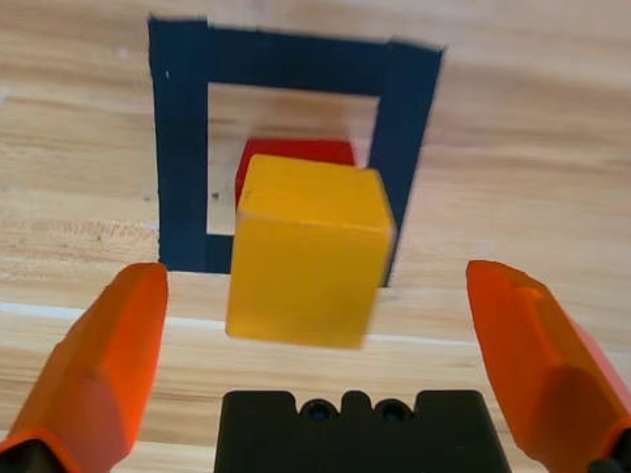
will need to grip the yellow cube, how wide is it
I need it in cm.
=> 3.8 cm
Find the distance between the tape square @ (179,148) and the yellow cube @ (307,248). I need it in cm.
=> 9.4 cm
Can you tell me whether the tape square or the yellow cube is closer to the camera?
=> the yellow cube
